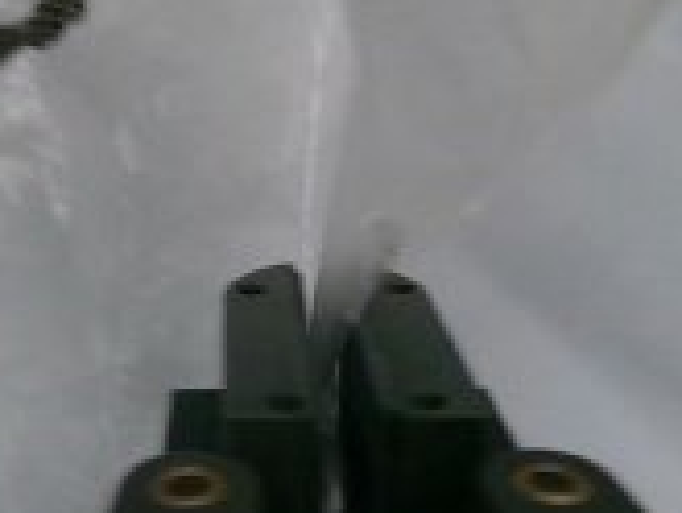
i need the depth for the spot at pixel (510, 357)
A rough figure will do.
~12 cm
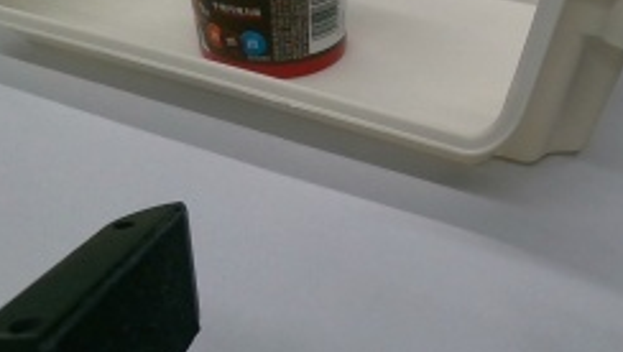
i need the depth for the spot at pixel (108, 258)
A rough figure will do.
~8 cm
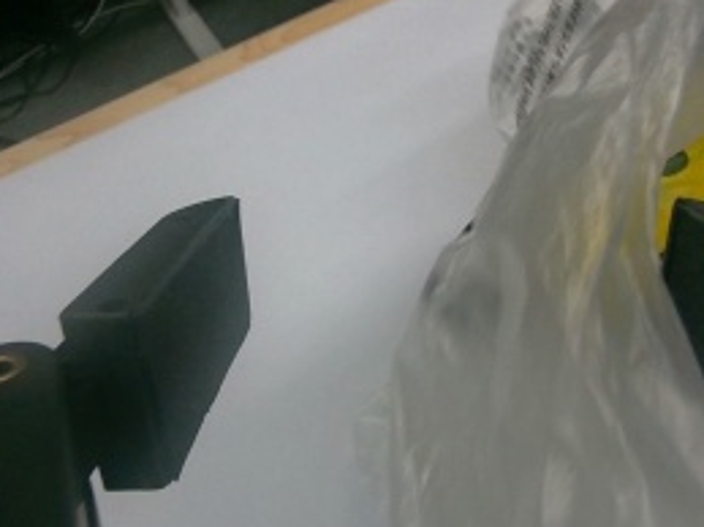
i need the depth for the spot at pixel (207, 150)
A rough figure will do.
~31 cm
